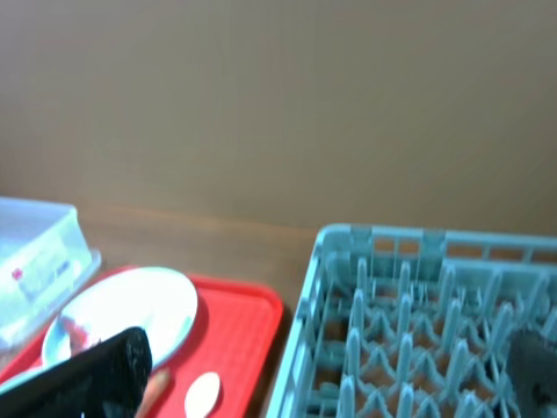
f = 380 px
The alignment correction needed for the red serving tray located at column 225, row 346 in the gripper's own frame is 131 millimeters left and 280 millimeters down.
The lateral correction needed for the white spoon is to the left.
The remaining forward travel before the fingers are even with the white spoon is 216 millimeters.
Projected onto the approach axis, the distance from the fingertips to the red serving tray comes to 282 millimeters.
